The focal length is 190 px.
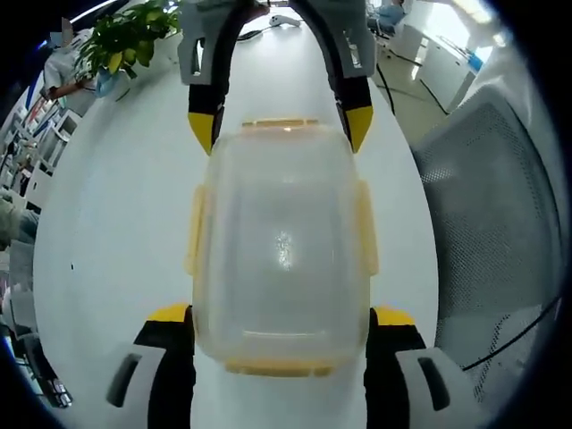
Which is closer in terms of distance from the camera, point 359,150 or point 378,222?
point 378,222

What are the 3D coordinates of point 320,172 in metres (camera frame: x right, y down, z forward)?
(0.034, -0.045, 0.168)

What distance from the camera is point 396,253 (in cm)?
17.3

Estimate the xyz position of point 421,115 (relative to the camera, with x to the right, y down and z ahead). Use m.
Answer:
(1.360, -1.034, 1.263)

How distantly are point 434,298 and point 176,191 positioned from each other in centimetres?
34.0

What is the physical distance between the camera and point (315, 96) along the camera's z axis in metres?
0.25

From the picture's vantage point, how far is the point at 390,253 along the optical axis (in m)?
0.17

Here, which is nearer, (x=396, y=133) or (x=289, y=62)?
(x=396, y=133)

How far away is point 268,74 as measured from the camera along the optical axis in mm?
283

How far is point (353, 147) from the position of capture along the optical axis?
0.14 meters

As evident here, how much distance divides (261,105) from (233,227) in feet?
0.67

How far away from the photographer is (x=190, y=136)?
0.780 ft

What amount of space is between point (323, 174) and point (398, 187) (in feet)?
0.35

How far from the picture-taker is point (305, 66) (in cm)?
29.2

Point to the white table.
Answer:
(116, 233)

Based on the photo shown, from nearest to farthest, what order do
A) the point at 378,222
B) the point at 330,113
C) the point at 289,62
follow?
1. the point at 378,222
2. the point at 330,113
3. the point at 289,62

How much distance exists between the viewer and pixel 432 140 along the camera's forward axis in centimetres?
18.1

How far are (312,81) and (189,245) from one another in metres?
0.33
